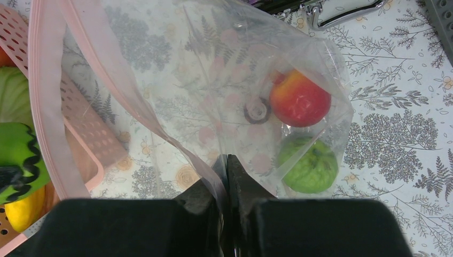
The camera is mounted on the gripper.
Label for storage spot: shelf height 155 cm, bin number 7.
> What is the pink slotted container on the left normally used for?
Holding or storing things
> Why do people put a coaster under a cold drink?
It keeps moisture from the glass from marking the table.
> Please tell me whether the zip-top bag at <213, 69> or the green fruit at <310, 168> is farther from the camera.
zip-top bag
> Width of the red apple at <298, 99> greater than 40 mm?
yes
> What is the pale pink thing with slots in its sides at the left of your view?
A plastic basket
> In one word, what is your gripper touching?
Bag
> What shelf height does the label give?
155 cm
